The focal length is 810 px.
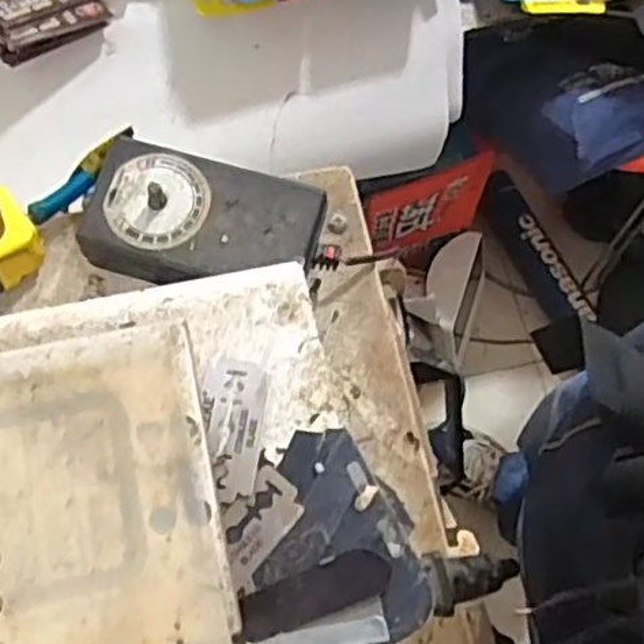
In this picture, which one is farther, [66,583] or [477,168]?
[477,168]

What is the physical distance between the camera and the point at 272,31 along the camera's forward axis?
86.5 centimetres

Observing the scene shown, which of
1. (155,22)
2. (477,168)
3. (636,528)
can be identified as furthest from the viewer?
(477,168)

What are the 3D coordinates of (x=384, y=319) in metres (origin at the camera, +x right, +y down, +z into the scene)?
(0.026, -0.001, 0.341)

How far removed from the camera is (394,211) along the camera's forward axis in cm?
119.0

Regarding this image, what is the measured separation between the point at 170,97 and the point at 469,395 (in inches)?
30.24

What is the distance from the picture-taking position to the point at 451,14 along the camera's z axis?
0.896 metres

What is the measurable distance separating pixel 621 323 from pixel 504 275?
0.697ft

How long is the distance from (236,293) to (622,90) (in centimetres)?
93.7

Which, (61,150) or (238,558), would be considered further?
(61,150)

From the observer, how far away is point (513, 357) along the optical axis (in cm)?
142.6

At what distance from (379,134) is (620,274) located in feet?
2.306

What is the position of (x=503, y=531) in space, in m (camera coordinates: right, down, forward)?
(0.272, 0.316, 1.247)

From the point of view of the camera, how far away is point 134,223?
31.1cm

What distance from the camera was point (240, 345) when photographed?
25.1 cm

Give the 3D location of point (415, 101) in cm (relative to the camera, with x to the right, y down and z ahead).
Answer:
(10.7, -25.2, 92.6)

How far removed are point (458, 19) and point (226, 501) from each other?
31.06 inches

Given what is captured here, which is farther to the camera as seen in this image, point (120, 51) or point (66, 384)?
point (120, 51)

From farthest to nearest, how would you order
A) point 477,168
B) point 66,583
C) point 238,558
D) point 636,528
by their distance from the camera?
1. point 477,168
2. point 636,528
3. point 238,558
4. point 66,583

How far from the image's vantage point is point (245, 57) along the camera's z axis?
2.861ft

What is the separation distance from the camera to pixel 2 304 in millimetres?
329

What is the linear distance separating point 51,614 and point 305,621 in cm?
7.6

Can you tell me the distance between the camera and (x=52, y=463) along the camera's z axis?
7.33 inches
